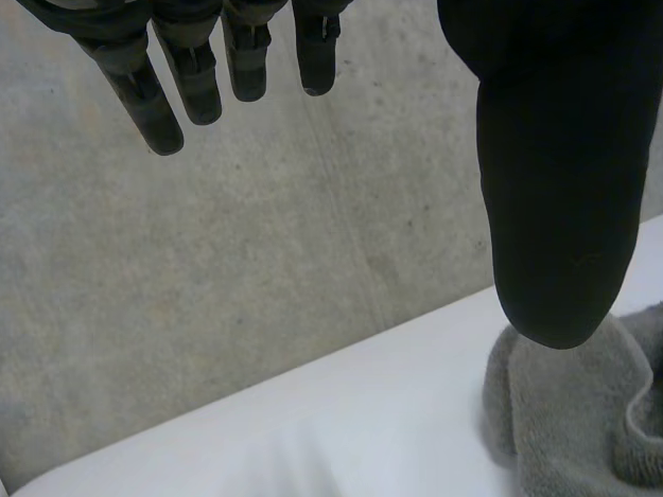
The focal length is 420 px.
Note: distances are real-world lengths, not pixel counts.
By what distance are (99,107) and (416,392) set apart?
21.84 inches

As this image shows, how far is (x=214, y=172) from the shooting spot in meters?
0.605

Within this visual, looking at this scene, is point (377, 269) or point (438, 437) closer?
point (438, 437)

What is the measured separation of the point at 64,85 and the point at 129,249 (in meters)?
0.233

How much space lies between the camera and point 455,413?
42.4 centimetres

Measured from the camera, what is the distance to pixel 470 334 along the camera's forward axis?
584 mm

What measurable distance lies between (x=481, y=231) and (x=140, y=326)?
564mm

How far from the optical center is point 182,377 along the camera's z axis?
606 mm

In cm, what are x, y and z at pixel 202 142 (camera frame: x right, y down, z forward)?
(-18.6, -15.3, 59.9)

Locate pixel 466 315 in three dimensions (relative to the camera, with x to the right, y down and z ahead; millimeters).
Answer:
(209, 104, 643)

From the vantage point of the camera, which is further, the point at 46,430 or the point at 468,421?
the point at 46,430

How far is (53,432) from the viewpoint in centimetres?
56.8

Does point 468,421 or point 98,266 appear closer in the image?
point 468,421

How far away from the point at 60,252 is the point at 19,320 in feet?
0.342

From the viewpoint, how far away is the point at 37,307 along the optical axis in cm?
55.6

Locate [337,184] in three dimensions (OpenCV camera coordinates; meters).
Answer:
(0.010, -0.099, 0.652)

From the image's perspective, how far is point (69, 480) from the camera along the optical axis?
51.8 centimetres

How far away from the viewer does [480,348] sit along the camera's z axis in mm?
537

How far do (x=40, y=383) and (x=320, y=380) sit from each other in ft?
1.252

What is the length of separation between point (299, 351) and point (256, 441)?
0.634 feet

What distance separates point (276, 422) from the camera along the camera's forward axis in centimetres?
49.6
